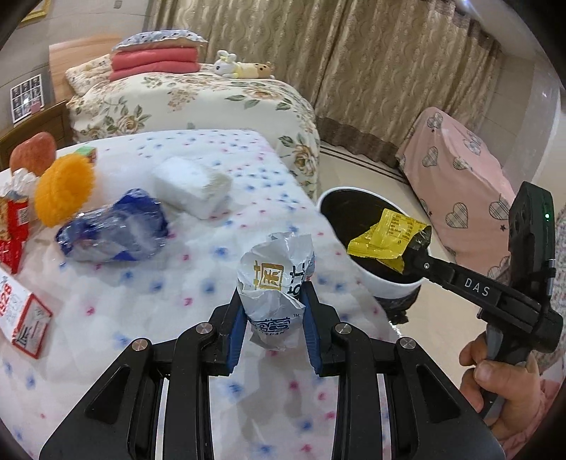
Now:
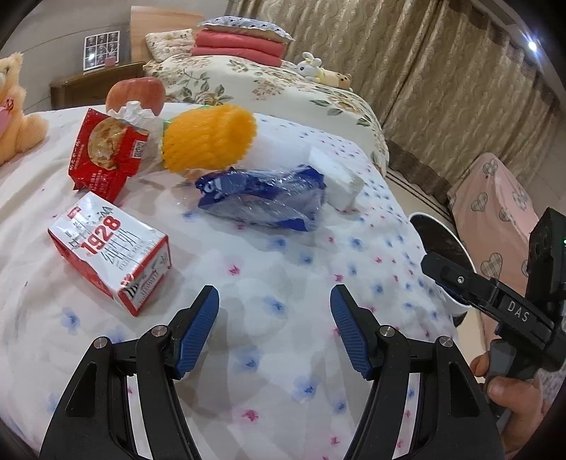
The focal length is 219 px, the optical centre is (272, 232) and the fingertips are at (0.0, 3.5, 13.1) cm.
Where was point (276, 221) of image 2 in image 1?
[111, 257]
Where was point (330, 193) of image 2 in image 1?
[186, 203]
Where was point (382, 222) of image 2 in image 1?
[263, 217]
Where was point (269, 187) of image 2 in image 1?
[92, 228]
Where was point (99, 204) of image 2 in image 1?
[1, 275]
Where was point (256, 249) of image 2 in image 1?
[109, 286]
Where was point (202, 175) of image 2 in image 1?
[61, 227]
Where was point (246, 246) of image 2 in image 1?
[100, 285]
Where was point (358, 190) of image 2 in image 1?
[221, 191]
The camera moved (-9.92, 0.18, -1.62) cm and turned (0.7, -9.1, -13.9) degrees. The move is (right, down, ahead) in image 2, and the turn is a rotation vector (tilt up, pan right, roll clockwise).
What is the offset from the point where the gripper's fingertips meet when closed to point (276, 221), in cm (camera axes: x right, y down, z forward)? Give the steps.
Same point in image 1: (111, 257)
Lens distortion: too large to triangulate
Depth by eye ≈ 16.1 cm
Right of the camera = (x − centre x) × depth ÷ focal length = (276 − 272) × 16.1 ÷ 219 = 0.3 cm
Down from the camera = (y − centre y) × depth ÷ focal length = (221 − 232) × 16.1 ÷ 219 = -0.8 cm
From the fingertips = (right, down, depth) − fingertips = (0.3, -0.8, 16.1) − (0.0, 3.5, 13.1) = (0.3, -4.3, 3.0) cm
Would closing now pinch that exact spot? no
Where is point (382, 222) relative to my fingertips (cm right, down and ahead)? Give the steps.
Same point in image 1: (263, 217)
Lens distortion: too large to triangulate
Depth by eye ≈ 22.8 cm
Right of the camera ≈ 12.7 cm
Down from the camera ≈ -1.2 cm
From the fingertips = (right, down, depth) − fingertips = (12.7, -1.2, 22.8) − (0.0, 3.5, 13.1) = (12.7, -4.7, 9.7) cm
Would closing now pinch that exact spot? no
